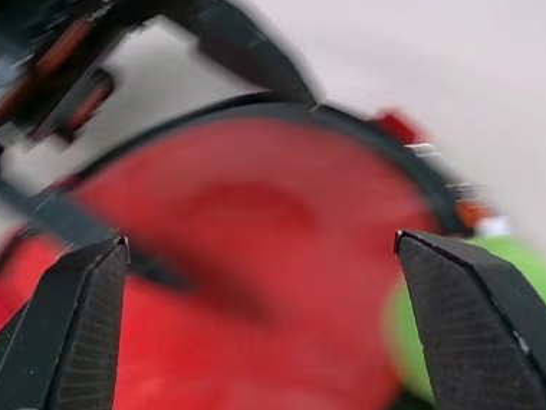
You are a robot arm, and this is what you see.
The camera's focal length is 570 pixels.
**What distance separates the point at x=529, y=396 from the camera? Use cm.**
6.8

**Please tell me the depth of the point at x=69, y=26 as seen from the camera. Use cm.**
17.1

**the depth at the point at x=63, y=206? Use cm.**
17.0

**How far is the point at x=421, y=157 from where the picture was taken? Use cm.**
23.2

